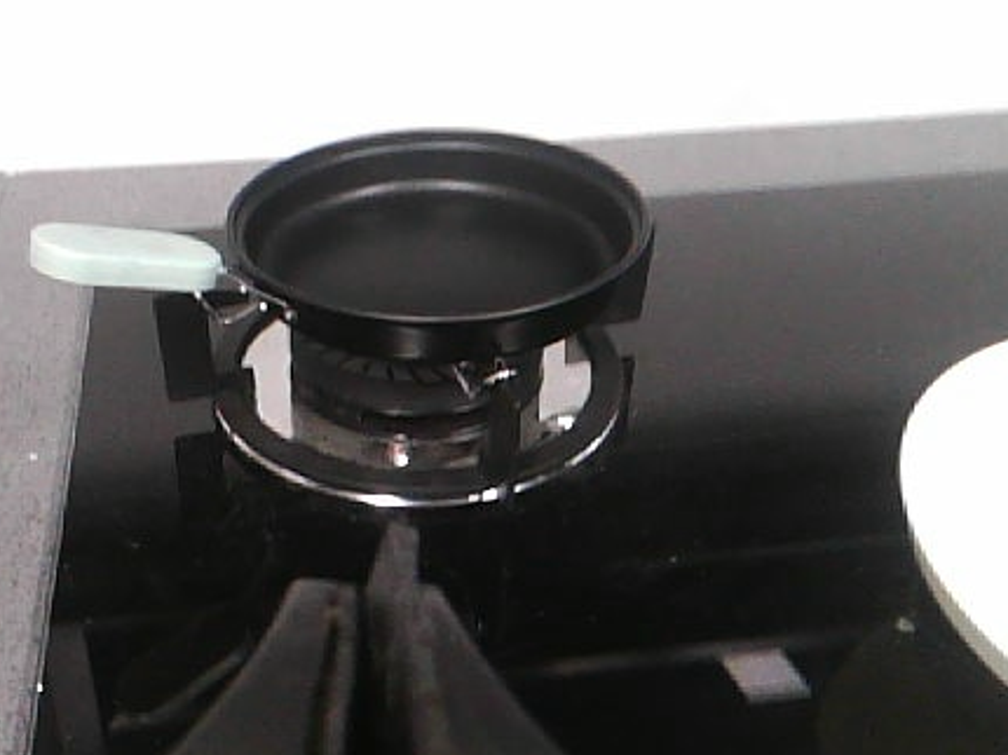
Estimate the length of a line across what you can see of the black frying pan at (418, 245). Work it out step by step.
Actual size ~ 22.1 cm
Edge pixels: (33, 246), (650, 246)
Apparent size = 650 - 33 = 617 px
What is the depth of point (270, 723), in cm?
8.2
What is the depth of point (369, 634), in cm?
10.9
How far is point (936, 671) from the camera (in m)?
0.373
